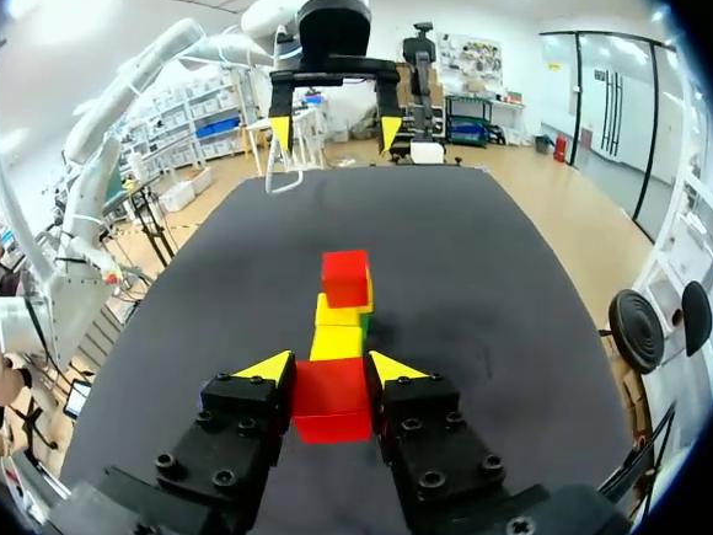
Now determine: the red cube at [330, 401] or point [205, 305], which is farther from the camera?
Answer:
Point [205, 305]
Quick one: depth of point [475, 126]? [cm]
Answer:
Approximately 321.7 cm
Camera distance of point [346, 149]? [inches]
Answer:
Approximately 132.2 in
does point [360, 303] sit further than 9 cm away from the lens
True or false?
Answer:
True
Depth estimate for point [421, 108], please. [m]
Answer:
Approximately 2.076 m
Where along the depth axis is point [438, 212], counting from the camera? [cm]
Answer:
Approximately 44.9 cm
